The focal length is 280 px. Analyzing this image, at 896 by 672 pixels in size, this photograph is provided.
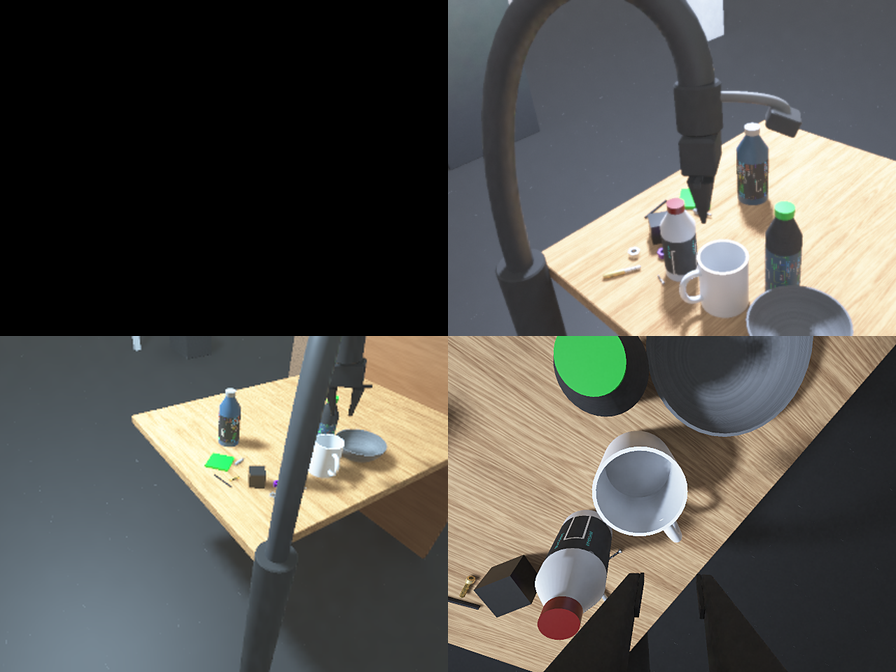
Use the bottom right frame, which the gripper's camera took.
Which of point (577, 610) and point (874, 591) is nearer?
point (577, 610)

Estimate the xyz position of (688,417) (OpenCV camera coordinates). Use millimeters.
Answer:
(16, -84, 271)

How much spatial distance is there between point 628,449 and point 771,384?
0.17m

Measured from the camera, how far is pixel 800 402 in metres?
0.32

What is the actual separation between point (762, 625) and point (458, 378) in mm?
1384

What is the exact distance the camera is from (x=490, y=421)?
11.04 inches

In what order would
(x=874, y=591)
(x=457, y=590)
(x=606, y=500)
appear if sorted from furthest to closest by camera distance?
1. (x=874, y=591)
2. (x=457, y=590)
3. (x=606, y=500)

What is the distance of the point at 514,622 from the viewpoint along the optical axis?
374 mm

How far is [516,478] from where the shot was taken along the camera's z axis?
30.4 centimetres

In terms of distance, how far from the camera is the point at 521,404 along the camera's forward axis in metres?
0.28

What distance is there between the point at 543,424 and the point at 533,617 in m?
0.26

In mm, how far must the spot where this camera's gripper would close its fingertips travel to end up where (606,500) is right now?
129

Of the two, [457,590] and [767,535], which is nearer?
[457,590]

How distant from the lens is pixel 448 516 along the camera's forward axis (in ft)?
1.02

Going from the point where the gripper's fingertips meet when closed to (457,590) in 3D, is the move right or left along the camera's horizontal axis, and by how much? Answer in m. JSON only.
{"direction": "left", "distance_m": 0.263}

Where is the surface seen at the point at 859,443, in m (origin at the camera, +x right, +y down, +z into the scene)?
(0.679, -0.220, 1.017)

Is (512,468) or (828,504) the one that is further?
(828,504)

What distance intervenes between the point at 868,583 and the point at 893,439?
0.66 metres

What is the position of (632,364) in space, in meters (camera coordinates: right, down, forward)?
(-0.021, -0.074, 0.149)

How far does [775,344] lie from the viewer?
0.27 metres

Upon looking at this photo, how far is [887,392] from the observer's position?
3.148ft

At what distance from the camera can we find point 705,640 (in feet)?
4.21

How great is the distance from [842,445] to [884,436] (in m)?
0.16

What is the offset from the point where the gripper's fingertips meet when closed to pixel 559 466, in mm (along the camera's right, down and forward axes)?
(-122, -83, 144)

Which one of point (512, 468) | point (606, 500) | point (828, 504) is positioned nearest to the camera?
point (606, 500)

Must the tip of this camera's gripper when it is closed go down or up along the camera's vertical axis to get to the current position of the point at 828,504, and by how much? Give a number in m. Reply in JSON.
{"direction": "up", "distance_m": 0.041}

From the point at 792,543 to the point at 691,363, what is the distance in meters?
1.03
